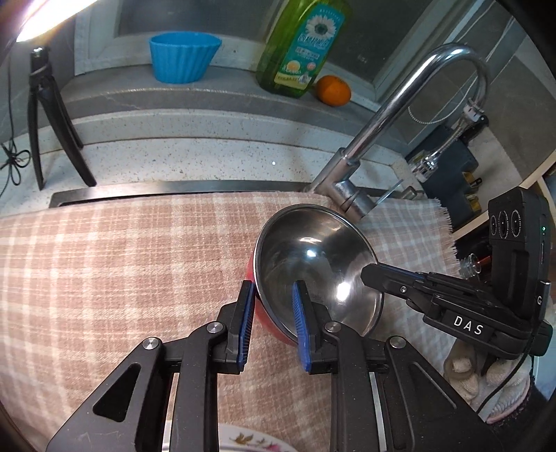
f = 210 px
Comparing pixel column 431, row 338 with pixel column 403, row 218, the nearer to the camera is pixel column 431, row 338.
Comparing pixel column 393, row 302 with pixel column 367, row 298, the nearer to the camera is pixel column 367, row 298.
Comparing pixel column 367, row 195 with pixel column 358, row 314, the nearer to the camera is pixel column 358, row 314.
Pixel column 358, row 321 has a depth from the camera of 15 cm.
